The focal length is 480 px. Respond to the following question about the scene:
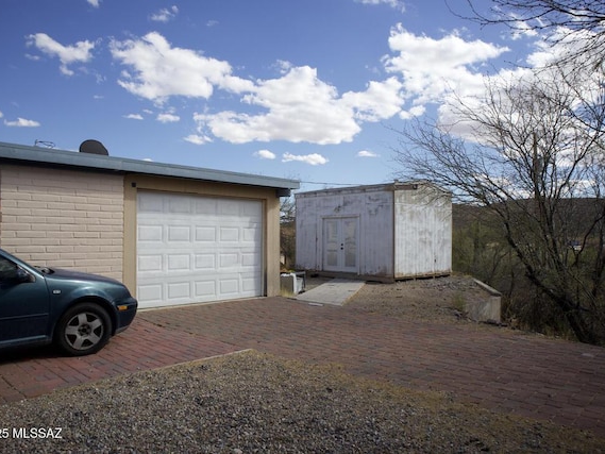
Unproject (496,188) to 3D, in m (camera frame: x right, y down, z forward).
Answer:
(4.94, -0.98, 12.21)

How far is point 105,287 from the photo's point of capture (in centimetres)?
632

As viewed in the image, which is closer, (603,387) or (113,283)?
(603,387)

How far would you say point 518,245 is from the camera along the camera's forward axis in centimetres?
1279

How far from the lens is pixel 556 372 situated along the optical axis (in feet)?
18.9

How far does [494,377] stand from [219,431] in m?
3.28

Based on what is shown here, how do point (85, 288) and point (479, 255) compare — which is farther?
point (479, 255)

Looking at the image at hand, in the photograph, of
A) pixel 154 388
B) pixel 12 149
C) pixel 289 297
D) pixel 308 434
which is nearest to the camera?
pixel 308 434

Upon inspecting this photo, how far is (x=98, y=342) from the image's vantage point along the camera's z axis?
615 cm

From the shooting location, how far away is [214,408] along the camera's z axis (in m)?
4.21

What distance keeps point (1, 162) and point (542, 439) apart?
810cm

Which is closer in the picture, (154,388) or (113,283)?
(154,388)

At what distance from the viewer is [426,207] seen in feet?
55.0

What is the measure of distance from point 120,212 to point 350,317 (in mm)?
4813

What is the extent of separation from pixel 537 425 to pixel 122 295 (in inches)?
201

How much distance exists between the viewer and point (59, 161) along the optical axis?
26.3 ft

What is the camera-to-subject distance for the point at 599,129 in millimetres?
8684

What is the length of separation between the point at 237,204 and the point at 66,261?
12.9ft

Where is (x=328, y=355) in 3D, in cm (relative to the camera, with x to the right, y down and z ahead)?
(34, 170, 634)

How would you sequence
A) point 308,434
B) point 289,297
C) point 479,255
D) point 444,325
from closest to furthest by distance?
point 308,434 → point 444,325 → point 289,297 → point 479,255

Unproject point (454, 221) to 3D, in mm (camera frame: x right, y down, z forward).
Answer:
(5028, -176, 15837)

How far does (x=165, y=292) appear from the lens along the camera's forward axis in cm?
978

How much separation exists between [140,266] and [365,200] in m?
8.93
